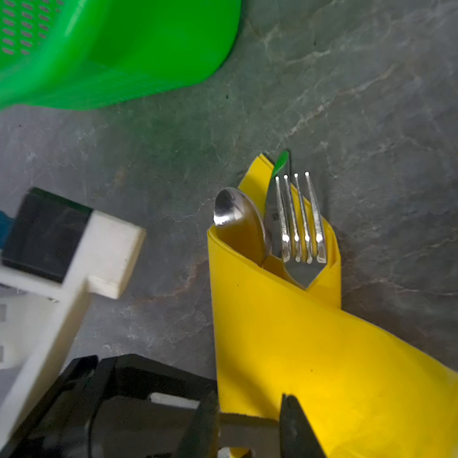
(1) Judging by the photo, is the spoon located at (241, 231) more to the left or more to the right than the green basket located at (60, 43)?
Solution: Right
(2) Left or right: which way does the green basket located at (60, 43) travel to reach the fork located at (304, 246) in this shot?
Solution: Right
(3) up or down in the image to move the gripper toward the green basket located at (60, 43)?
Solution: Up
